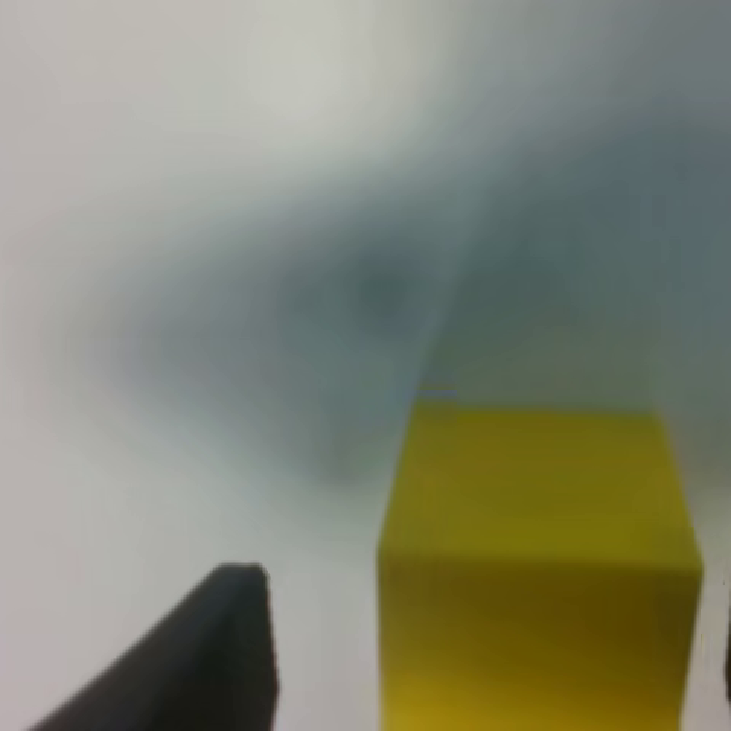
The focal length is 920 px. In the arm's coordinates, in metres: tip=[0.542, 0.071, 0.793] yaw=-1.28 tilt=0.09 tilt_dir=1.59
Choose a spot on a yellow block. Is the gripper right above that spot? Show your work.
Yellow block: pixel (539, 562)
Where the gripper would land: (479, 597)
Gap right in the image ≈ 0.008 m
Gap up in the image ≈ 0.009 m
Image right, in the arm's axes = (cos(yaw), sin(yaw)) = (cos(-1.28), sin(-1.28)) = (0.287, -0.958)
Image up, in the arm's axes = (-sin(yaw), cos(yaw)) = (0.958, 0.287)
Move = gap right · image right + gap up · image up = 0.008 · (0.287, -0.958) + 0.009 · (0.958, 0.287) = (0.011, -0.005) m
New position = tip + move = (0.542, 0.071) + (0.011, -0.005) = (0.553, 0.066) m
Length of the move = √(0.011² + (-0.005)²) = 0.012 m
Lined up (within 0.02 m)? 0.012 < 0.02, so yes
